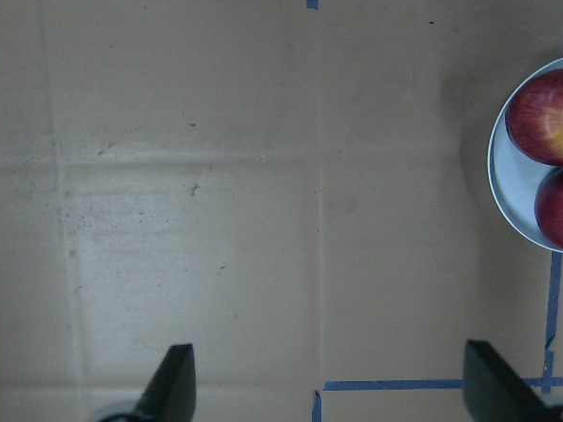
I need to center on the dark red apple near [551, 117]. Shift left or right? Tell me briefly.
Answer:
From what I can see, right.
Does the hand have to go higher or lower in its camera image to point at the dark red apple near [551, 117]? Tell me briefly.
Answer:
Direction: up.
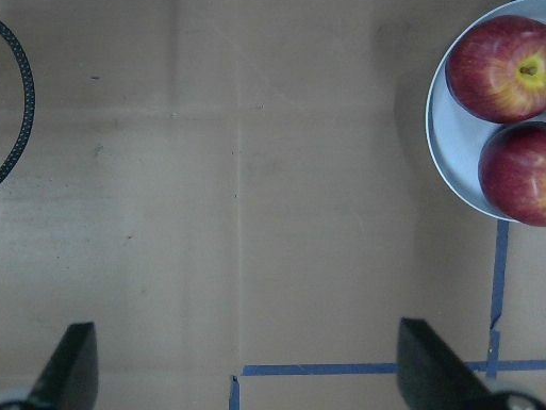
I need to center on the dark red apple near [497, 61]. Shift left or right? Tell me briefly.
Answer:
From what I can see, right.
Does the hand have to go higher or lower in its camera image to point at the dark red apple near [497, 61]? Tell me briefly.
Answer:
Direction: up.
